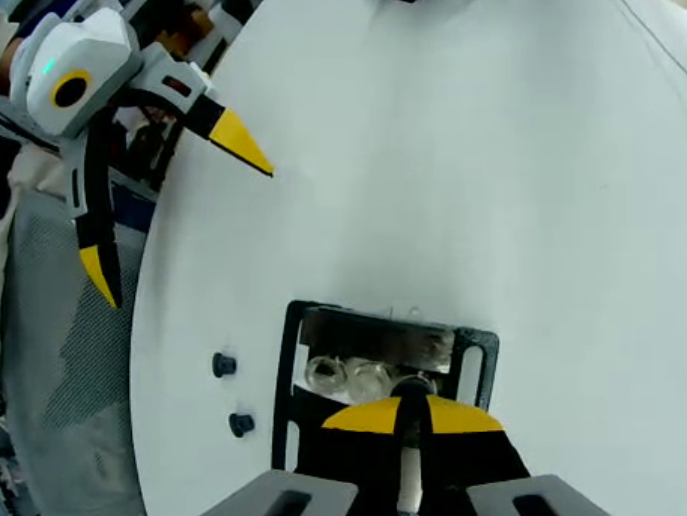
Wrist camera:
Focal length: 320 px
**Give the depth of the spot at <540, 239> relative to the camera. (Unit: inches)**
Around 6.9 in

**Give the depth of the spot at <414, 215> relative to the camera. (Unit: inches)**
Around 8.0 in

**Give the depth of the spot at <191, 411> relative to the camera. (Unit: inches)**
Around 9.0 in

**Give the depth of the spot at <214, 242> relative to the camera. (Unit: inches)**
Around 9.8 in

